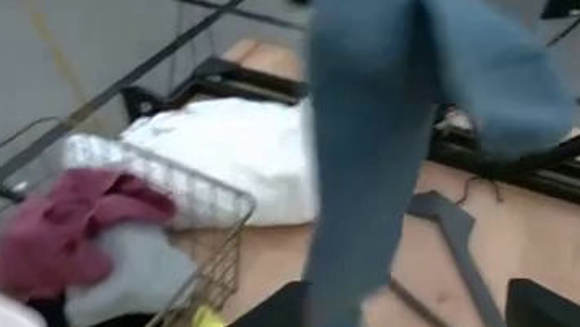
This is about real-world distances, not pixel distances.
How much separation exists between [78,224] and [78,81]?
2311 mm

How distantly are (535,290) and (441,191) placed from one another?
2.021ft

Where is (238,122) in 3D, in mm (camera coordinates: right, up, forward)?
(-61, 50, 667)

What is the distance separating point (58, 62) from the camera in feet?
8.80

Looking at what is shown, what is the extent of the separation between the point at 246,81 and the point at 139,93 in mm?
163

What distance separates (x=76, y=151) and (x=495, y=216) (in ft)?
1.73

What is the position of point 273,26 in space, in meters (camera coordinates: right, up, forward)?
(-0.077, 0.751, 2.994)

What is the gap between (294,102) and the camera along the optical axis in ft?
2.71

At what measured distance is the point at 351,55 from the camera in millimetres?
184

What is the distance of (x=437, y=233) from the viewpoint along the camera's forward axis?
0.63m

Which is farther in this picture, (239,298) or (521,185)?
(521,185)

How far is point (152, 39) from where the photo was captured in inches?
114.31

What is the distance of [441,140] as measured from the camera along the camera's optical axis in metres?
0.74

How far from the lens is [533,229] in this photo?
0.63 metres

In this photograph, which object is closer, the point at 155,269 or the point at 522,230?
the point at 155,269

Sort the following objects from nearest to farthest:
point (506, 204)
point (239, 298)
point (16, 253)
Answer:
point (16, 253)
point (239, 298)
point (506, 204)

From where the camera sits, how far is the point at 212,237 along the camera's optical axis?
63.2 centimetres

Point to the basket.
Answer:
[215,225]
